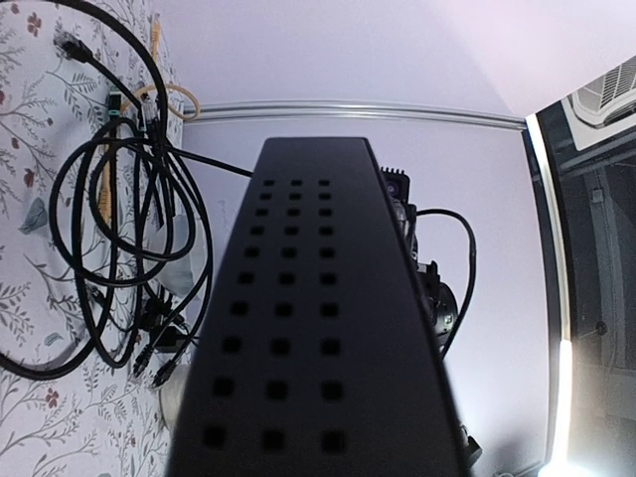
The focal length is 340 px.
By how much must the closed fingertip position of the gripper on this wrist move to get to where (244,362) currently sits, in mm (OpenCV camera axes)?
(-9, -36, -54)

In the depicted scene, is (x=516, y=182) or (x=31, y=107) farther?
(x=516, y=182)

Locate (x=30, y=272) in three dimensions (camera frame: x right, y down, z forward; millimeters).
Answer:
(-171, 23, 153)

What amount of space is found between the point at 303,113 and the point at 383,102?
0.194m

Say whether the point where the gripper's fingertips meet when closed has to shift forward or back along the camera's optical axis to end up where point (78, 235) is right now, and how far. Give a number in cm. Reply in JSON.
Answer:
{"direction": "forward", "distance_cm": 8.6}

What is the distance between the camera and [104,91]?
0.260 m

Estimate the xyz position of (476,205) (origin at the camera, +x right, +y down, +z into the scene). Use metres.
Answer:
(0.416, -0.074, 0.804)

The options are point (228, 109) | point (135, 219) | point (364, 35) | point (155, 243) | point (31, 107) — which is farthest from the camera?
point (228, 109)

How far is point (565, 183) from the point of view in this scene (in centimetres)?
188.1

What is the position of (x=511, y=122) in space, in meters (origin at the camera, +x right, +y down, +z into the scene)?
(0.573, -0.324, 0.840)

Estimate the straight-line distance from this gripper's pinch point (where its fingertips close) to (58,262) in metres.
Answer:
0.203

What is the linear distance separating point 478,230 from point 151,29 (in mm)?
817

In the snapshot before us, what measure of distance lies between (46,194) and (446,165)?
82.4 centimetres

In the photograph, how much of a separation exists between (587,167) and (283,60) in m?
2.160

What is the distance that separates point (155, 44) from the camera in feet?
1.296

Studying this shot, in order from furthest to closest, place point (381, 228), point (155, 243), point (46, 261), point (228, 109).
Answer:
point (228, 109) > point (155, 243) > point (46, 261) > point (381, 228)

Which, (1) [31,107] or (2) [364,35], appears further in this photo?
(2) [364,35]

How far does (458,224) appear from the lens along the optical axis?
0.786m

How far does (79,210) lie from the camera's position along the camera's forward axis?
0.597 ft

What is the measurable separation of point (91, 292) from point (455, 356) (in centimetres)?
76.2

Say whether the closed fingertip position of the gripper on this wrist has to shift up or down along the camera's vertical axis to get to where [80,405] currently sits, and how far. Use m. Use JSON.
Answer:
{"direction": "down", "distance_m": 0.073}

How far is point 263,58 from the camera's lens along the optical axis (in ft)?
1.839

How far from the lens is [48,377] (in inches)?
5.94

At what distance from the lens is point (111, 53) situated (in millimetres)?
265

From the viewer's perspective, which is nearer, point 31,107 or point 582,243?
point 31,107

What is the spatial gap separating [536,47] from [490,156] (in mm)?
368

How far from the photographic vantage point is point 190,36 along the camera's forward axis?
0.466 m
